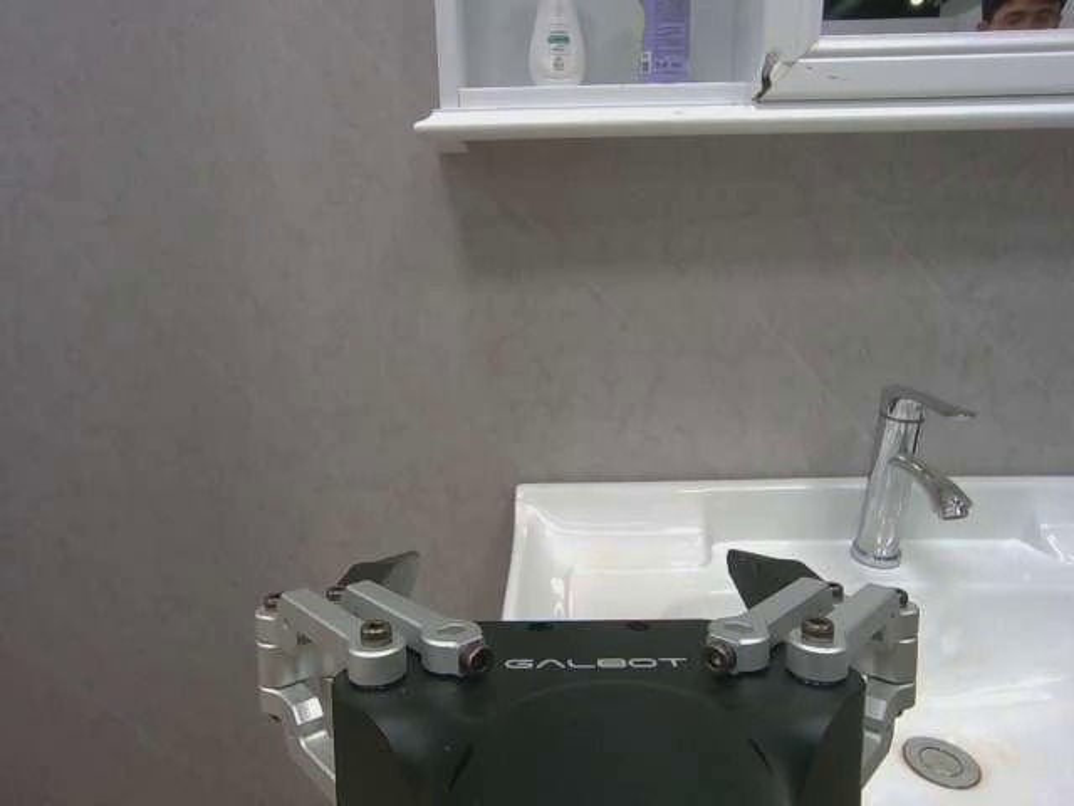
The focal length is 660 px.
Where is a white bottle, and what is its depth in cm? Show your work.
Position in the image: (557, 49)
Edge pixels: (531, 42), (583, 42)
Apparent span = 583 - 531 = 52 px
True span: about 4.6 cm
Distance = focal length * true span / apparent span = 660 * 4.6 / 52 = 58.4 cm
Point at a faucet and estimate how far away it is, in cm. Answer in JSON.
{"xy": [896, 462], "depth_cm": 66.7}
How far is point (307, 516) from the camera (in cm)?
80.1
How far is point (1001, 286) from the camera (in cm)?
71.4
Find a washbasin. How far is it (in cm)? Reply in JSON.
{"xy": [601, 549], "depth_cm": 72.4}
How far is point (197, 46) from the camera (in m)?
0.664
